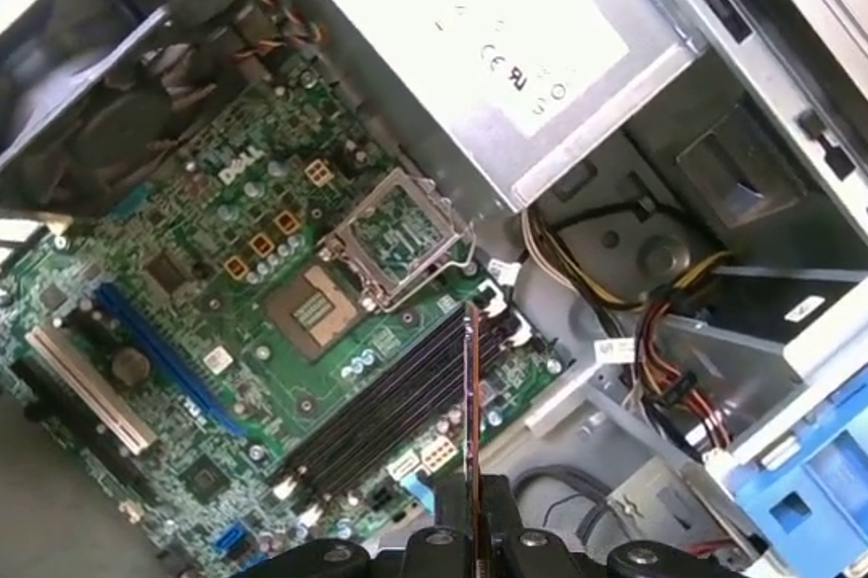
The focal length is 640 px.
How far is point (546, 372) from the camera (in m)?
0.36
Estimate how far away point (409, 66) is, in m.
0.20
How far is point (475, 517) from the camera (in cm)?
14.7
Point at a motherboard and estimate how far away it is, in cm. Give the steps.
Location: (239, 345)
Endpoints: (103, 488), (440, 196)
Size in pixels = sqrt((440 - 103)^2 + (488 - 196)^2) = 446 px
True size: about 25.0 cm
Distance from the camera = focal length * true size / size in pixels = 640 * 25.0 / 446 = 35.9 cm
